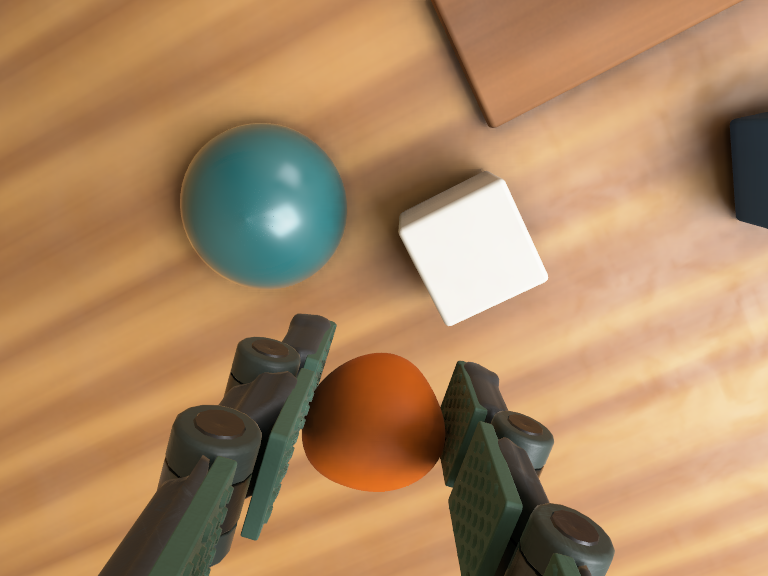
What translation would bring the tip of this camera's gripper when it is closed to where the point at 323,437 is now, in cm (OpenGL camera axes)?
(-1.6, -0.6, 1.1)

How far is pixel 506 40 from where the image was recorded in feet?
1.064

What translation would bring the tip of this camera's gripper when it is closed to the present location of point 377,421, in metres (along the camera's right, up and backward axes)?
(-0.002, -0.001, 0.015)

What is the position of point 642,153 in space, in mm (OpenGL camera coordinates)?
(152, 79, -352)

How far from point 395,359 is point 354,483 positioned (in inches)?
1.39

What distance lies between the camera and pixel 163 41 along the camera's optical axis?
0.345m

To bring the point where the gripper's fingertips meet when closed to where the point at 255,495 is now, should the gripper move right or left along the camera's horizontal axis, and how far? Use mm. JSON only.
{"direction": "left", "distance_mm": 25}

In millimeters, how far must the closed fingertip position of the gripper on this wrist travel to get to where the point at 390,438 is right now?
16

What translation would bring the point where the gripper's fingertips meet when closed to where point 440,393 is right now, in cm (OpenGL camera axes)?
(3.7, -3.7, -22.9)

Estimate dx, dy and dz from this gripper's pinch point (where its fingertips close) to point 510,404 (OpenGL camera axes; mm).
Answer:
(83, -44, -229)

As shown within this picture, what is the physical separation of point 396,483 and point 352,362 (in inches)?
1.38

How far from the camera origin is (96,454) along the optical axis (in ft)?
1.366

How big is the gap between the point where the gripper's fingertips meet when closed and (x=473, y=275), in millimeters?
158

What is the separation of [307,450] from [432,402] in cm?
3.6

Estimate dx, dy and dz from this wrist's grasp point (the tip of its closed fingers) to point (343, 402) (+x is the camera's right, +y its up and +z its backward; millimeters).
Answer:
(-11, 3, 10)

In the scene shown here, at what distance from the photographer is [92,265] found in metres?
0.381

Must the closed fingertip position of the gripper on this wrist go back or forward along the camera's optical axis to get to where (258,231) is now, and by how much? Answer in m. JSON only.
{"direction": "forward", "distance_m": 0.156}

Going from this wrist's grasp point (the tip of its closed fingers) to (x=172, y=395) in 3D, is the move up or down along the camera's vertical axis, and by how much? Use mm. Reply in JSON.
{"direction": "down", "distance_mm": 40}

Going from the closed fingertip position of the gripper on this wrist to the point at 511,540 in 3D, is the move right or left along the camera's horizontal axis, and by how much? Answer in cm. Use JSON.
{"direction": "right", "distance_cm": 2.6}

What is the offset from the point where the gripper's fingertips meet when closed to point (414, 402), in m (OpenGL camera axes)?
(0.008, 0.003, 0.010)
